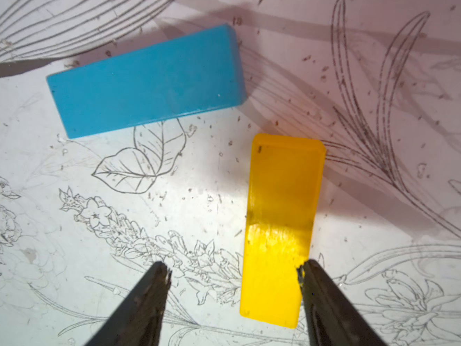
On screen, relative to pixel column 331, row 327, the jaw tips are higher.
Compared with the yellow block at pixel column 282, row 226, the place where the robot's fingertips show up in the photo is lower.
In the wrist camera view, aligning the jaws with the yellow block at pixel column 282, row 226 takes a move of 0.02m right and 0.01m up.
